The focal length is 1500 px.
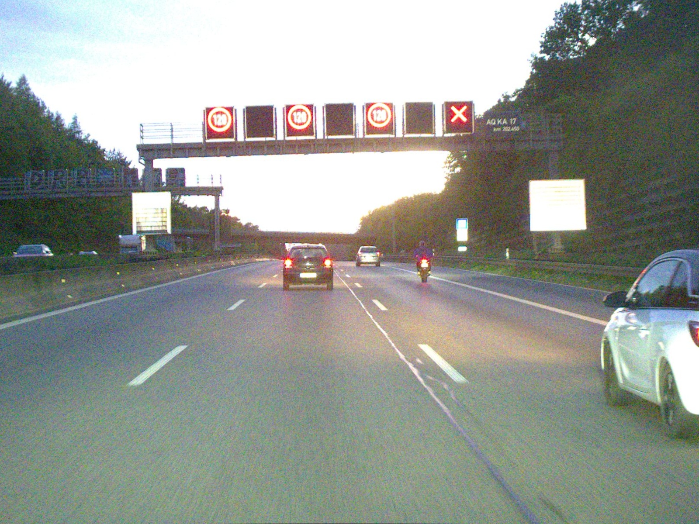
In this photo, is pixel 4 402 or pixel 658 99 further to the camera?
pixel 658 99

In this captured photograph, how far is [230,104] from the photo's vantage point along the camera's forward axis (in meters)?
71.2

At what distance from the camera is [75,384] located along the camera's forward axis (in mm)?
16115

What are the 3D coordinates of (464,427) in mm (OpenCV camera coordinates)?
(961, 1371, 12515)

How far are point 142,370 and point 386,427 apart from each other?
5895 millimetres

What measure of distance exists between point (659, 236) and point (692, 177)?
5.61 m

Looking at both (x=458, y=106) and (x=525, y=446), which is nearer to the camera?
(x=525, y=446)

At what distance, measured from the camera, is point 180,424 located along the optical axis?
12.6 metres

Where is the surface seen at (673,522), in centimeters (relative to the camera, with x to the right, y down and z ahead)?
(177, 142, 824)

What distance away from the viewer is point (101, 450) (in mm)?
10966

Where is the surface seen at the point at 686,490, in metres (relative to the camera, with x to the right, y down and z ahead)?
(2.10, 1.41, 9.36)

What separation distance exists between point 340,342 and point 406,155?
162 ft

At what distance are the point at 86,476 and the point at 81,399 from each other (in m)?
4.82

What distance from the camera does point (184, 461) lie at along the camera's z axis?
34.0 ft

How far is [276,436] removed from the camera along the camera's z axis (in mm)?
11996

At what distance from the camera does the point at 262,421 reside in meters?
12.7

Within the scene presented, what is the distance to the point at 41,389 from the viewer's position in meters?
15.5

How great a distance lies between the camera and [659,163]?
215 ft

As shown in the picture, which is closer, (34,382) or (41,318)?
(34,382)

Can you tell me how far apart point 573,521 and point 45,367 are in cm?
1103

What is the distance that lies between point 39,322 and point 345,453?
17.9 metres

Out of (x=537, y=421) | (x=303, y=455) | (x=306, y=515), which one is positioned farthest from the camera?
(x=537, y=421)

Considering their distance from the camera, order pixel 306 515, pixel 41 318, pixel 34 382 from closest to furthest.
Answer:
pixel 306 515 → pixel 34 382 → pixel 41 318
